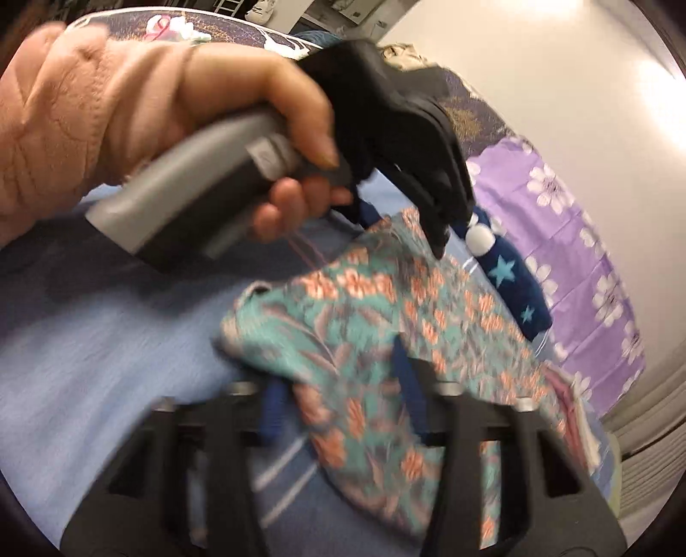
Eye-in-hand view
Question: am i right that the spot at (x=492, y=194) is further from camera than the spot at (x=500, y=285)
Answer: yes

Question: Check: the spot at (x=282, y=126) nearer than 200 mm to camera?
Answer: yes

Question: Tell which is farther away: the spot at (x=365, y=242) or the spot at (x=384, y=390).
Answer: The spot at (x=365, y=242) is deeper.

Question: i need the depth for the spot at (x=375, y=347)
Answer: Roughly 130 mm.

